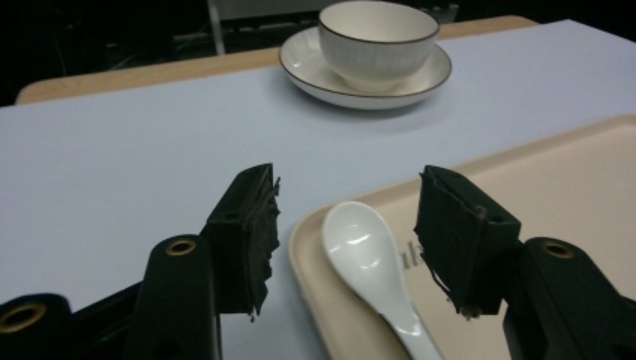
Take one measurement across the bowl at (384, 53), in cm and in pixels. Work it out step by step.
Physical span: about 10.0 cm
Edges: (321, 47), (432, 47)
Apparent span = 432 - 321 = 111 px
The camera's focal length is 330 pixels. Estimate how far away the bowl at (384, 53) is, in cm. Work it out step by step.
Distance from the camera = focal length * physical span / apparent span = 330 * 10.0 / 111 = 29.7 cm
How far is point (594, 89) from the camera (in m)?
0.376
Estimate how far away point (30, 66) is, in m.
1.104
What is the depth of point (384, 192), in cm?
23.1
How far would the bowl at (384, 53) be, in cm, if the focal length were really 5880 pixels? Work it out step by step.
Distance from the camera = focal length * physical span / apparent span = 5880 * 10.0 / 111 = 529.7 cm
